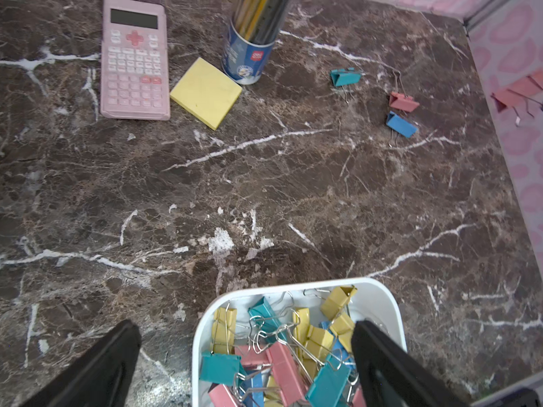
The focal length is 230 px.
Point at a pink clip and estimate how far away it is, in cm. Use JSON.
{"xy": [400, 102], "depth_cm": 42.2}
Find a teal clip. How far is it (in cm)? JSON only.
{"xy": [344, 77], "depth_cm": 39.2}
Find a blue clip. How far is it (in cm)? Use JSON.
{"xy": [396, 122], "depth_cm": 40.8}
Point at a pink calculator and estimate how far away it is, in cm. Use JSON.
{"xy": [134, 44], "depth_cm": 30.4}
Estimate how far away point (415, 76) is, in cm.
46.7
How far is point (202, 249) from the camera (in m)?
0.292
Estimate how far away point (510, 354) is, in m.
0.392
